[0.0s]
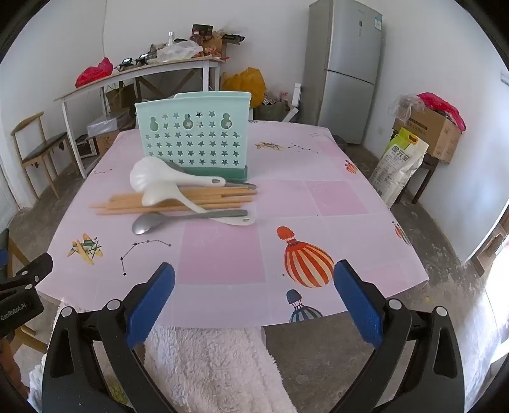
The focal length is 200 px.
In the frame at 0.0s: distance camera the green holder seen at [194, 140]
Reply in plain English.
From where the picture was taken, the green holder seen at [194, 140] is about 285 millimeters away.
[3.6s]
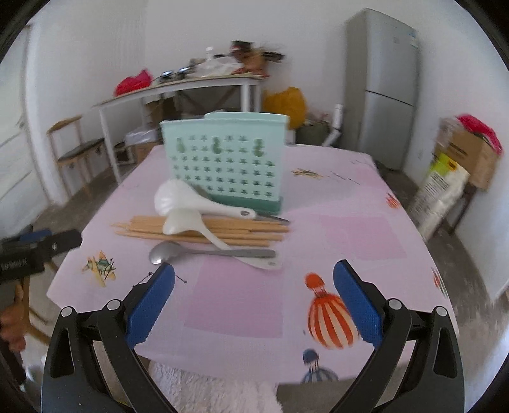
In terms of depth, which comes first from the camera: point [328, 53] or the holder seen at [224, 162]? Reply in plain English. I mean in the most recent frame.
Of point [328, 53] and the holder seen at [224, 162], the lower depth value goes to the holder seen at [224, 162].
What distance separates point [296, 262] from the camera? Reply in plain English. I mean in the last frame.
The distance between the lens and point [296, 262] is 230 millimeters.
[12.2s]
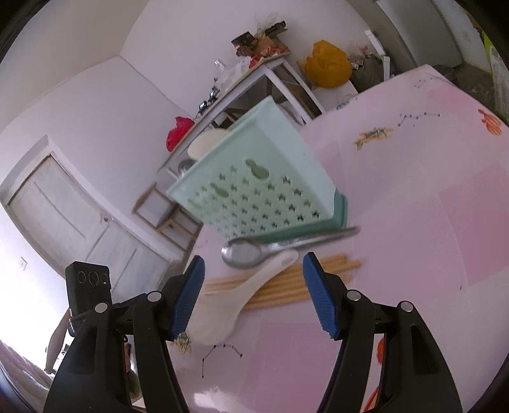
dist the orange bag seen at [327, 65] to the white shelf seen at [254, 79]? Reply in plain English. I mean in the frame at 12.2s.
The distance separating the orange bag seen at [327, 65] and the white shelf seen at [254, 79] is roughly 862 millimeters.
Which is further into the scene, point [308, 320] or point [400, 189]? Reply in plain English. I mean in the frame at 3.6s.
Comparing point [308, 320] with point [400, 189], the object at greater depth is point [400, 189].
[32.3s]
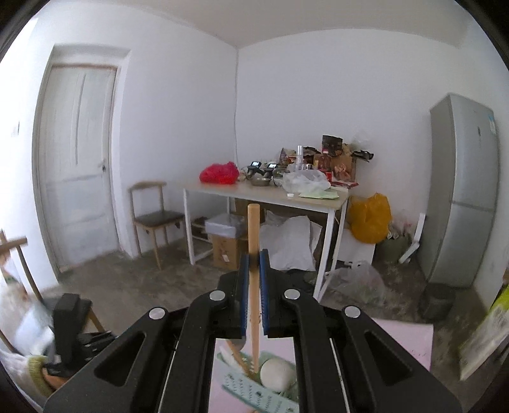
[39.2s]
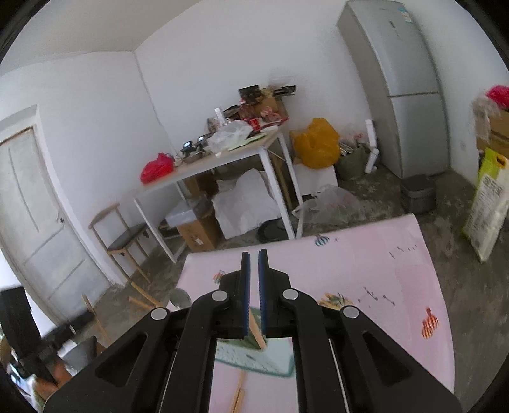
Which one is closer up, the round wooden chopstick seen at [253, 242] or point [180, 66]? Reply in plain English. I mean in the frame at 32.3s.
Of the round wooden chopstick seen at [253, 242] and point [180, 66], nearest the camera position is the round wooden chopstick seen at [253, 242].
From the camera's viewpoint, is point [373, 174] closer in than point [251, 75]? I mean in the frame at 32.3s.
Yep
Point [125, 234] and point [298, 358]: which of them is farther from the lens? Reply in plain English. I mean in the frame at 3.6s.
Comparing point [125, 234] with point [298, 358], the object at greater depth is point [125, 234].
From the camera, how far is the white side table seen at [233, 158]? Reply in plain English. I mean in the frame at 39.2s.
Along the camera's viewing axis, the white side table seen at [233, 158] is 927 millimeters out.
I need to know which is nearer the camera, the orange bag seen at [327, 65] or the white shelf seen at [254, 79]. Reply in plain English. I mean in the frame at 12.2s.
Of the orange bag seen at [327, 65] and the white shelf seen at [254, 79], nearest the camera position is the white shelf.
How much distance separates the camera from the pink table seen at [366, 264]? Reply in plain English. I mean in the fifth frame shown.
The picture puts the pink table seen at [366, 264] at a depth of 367 millimeters.
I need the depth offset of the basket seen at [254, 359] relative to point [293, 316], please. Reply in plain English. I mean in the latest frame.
Behind point [293, 316], at a greater camera distance, sits the basket seen at [254, 359], by 145 millimeters.
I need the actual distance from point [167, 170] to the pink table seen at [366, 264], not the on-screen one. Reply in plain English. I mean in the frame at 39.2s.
From point [167, 170] to the pink table seen at [366, 264] it is 1298 millimeters.
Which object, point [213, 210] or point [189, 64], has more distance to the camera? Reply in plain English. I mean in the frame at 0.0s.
Of point [213, 210] and point [189, 64], the more distant from the viewpoint is point [189, 64].
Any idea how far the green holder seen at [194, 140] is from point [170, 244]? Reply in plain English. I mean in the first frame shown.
A straight line from the green holder seen at [194, 140] to point [170, 244] would be 164 millimeters long.
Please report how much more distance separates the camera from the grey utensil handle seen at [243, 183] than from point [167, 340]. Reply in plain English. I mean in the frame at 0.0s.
The depth gap between point [167, 340] and the farther grey utensil handle seen at [243, 183] is 177 millimeters.
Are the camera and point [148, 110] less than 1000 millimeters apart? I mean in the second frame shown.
Nope
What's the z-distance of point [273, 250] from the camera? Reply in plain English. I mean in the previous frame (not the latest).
The camera sees point [273, 250] at a depth of 1572 millimeters.
